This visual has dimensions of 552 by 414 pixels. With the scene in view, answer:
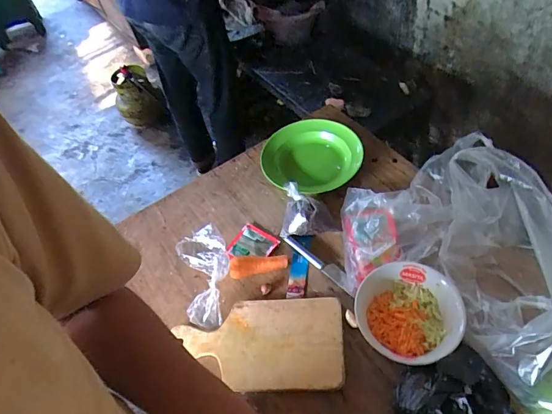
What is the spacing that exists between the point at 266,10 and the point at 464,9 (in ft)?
2.281

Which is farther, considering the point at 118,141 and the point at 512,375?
the point at 118,141

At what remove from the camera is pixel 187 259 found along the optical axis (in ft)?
2.466

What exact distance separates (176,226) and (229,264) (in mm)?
168

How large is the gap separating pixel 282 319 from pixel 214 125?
138.9cm

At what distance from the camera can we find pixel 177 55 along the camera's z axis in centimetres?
140.0

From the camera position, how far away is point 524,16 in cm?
113.8

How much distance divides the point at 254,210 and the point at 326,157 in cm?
19.7

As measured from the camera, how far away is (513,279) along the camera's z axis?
62.9cm

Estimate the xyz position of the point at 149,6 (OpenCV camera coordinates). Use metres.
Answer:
(-0.386, -0.615, 1.236)

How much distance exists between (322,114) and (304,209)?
30.7 cm

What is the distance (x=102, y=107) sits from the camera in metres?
2.393

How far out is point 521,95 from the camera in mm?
1318

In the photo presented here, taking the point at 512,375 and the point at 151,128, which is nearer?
the point at 512,375

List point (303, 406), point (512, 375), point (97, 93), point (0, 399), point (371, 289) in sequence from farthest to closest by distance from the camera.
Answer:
point (97, 93) → point (371, 289) → point (303, 406) → point (512, 375) → point (0, 399)

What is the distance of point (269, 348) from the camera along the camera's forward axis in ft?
2.029

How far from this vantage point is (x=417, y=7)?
1.387 meters

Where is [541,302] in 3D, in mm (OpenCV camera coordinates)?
(375, 135, 534)

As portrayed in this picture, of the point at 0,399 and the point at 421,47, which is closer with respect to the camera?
the point at 0,399

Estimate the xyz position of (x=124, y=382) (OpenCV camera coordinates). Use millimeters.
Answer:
(-138, 162, 372)

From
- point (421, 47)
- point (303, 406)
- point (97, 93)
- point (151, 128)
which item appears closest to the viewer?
point (303, 406)

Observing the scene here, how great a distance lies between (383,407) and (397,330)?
0.354 ft

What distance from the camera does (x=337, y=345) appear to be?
0.603 m
